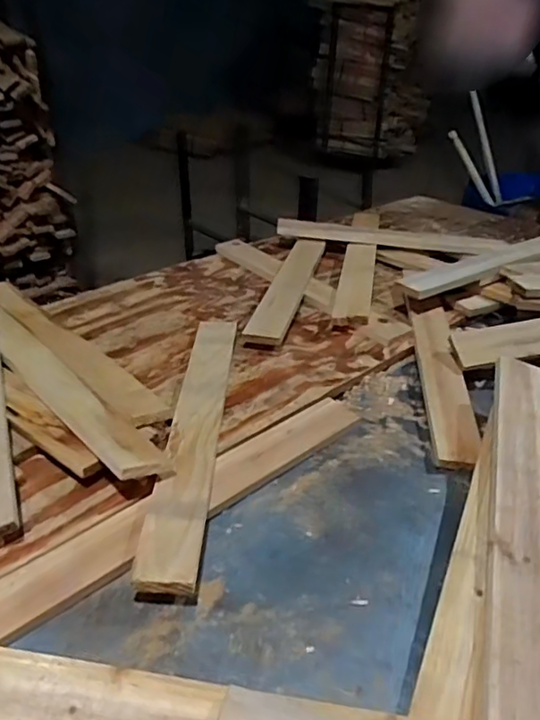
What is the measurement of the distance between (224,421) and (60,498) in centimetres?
20.7

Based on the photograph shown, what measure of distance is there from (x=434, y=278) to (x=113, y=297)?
534 millimetres

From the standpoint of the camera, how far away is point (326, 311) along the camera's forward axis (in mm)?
945

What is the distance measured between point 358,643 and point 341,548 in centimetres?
9.8

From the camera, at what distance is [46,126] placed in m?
1.672

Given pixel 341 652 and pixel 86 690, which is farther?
pixel 341 652

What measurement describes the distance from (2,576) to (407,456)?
449 millimetres

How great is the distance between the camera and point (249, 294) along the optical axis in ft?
3.283

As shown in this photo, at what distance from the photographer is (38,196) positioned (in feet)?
5.742

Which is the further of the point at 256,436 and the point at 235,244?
the point at 235,244

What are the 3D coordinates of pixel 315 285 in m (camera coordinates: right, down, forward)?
(0.078, -0.129, 0.992)

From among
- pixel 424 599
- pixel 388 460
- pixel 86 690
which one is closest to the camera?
pixel 86 690

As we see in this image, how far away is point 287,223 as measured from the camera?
1.136 m

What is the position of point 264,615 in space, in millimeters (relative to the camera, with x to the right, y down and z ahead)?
(-5, 235, 529)

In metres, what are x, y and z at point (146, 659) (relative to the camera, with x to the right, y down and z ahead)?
(-0.105, 0.255, 0.489)

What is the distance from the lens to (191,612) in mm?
526

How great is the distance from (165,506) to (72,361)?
0.276m

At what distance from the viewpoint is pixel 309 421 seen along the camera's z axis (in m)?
0.724

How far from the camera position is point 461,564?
0.538 meters

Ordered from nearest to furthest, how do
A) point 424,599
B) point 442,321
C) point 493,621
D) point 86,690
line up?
point 86,690
point 493,621
point 424,599
point 442,321

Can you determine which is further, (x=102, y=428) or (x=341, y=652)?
(x=102, y=428)

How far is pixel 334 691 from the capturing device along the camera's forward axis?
0.474 meters

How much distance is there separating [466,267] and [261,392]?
40.6cm
